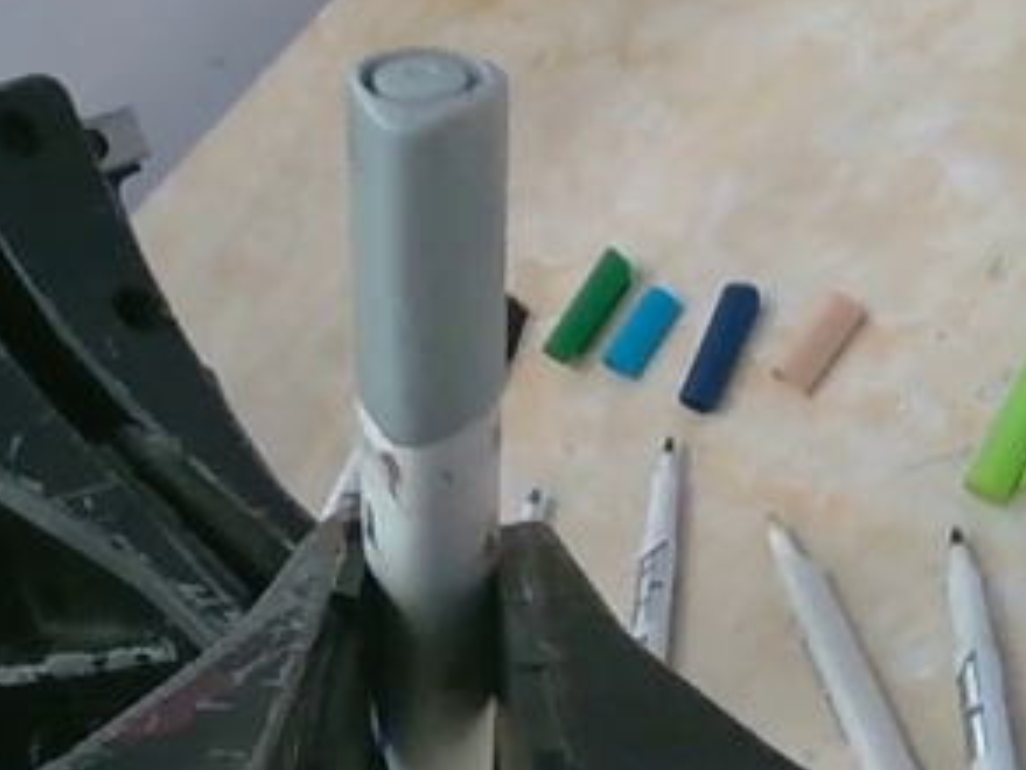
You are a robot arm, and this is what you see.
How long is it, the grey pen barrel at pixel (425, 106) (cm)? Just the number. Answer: 3.1
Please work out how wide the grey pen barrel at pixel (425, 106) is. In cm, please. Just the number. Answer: 1.1
